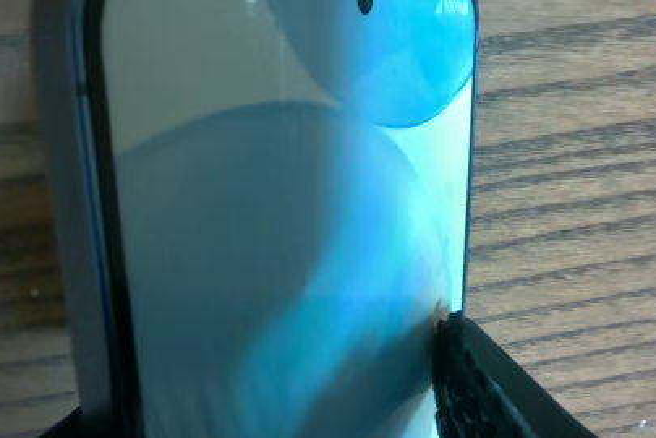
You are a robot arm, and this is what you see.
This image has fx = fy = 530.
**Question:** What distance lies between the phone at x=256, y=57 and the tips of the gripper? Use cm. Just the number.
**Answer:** 5.7

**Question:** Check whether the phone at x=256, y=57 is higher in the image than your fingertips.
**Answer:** yes

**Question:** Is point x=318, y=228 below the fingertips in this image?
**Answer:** no

